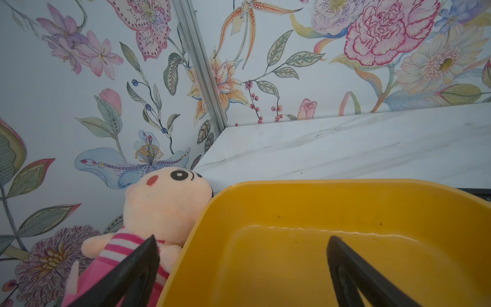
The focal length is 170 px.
**Euclidean distance, fingertips → the yellow tray located at (420,224)?**
Something like 16.0 centimeters.

